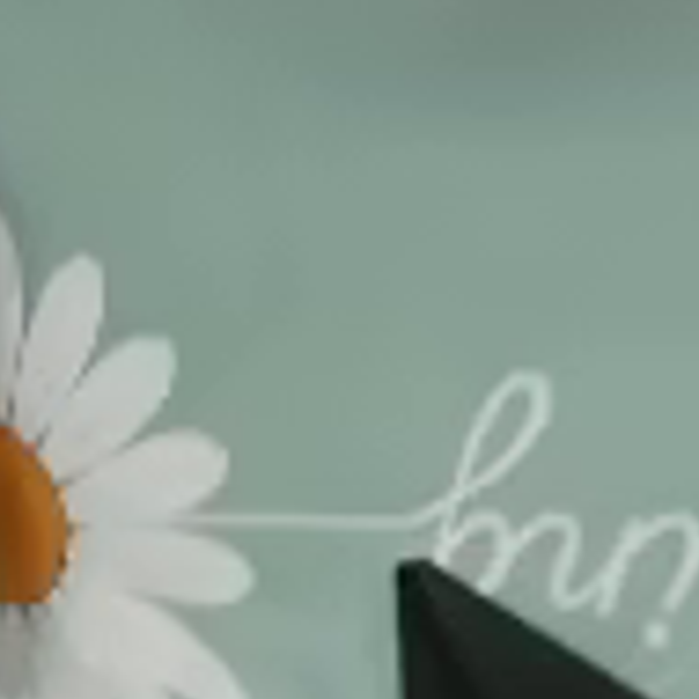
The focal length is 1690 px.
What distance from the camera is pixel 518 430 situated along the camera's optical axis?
0.847ft

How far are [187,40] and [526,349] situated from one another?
0.243 ft

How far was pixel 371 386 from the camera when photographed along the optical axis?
0.888ft

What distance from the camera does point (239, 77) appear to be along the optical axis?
267mm

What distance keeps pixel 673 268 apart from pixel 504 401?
0.114 ft

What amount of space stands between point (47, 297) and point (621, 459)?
110 mm

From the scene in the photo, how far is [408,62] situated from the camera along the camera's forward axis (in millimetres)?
250

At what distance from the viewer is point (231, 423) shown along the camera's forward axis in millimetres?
288

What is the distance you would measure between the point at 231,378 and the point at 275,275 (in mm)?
22

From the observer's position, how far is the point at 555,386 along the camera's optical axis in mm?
253

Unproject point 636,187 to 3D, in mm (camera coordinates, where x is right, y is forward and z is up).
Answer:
(39, 238, 22)

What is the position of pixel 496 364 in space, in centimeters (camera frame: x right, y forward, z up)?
(2.2, 25.7, -0.2)

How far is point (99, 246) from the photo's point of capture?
29.3cm

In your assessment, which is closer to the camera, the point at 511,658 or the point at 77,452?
the point at 511,658

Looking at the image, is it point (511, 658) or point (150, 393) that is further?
point (150, 393)

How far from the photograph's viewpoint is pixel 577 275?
247 mm

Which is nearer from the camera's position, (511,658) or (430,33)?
(511,658)

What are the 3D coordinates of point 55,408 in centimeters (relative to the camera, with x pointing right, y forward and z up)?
(-5.5, 31.0, -1.1)

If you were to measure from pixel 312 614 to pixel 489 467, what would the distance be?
0.048m

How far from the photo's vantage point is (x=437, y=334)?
261 millimetres

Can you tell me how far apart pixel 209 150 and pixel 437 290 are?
0.151 ft
